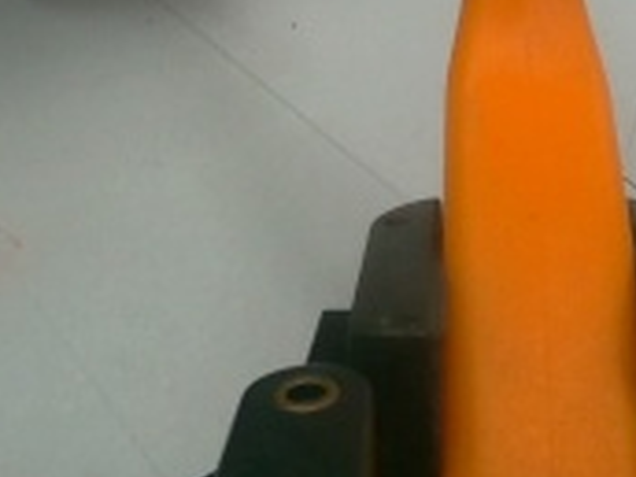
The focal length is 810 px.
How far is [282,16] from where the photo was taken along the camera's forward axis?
0.915 ft

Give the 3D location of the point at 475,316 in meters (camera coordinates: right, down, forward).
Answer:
(0.017, 0.008, 0.085)

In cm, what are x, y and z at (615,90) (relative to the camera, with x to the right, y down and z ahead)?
(8.8, -4.4, 22.7)

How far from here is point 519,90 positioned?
0.334 feet

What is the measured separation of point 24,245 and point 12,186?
0.081ft

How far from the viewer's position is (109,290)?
22.9 cm

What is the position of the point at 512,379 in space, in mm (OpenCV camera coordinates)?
(20, 14, 80)

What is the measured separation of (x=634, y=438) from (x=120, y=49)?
24.8cm

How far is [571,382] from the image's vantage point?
0.078 meters

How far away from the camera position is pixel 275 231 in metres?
0.227

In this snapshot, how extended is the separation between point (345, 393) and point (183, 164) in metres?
0.187

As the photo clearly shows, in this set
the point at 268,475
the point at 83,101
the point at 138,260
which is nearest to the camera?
the point at 268,475

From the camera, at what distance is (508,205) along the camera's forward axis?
91 mm

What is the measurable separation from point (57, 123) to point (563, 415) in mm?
229

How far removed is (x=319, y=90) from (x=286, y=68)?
0.017 metres

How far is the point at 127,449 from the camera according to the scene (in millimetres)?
201

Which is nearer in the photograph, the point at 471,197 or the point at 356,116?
the point at 471,197

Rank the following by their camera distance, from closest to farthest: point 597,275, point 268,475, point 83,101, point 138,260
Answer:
point 268,475
point 597,275
point 138,260
point 83,101

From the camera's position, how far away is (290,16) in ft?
0.913

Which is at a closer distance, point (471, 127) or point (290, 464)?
point (290, 464)

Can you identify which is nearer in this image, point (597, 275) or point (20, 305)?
point (597, 275)

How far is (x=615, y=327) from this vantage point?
0.265 feet
